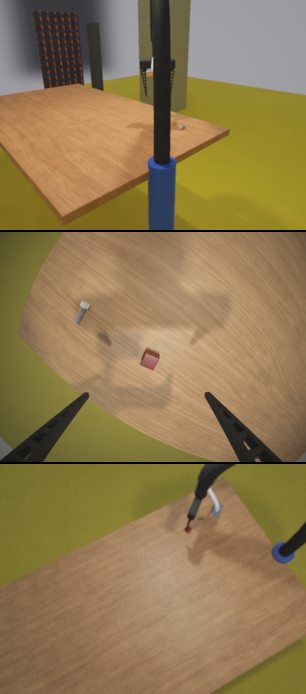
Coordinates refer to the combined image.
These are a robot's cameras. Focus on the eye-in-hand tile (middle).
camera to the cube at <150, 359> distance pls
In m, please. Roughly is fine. About 0.22 m.
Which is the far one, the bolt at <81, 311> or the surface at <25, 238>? The surface at <25, 238> sits farther back.
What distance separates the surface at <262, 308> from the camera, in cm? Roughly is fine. Looks like 21 cm.
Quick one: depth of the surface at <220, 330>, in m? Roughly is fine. Depth: 0.22 m.
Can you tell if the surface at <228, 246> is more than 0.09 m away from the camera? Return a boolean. true
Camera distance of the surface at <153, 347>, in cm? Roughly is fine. It's 24 cm away.
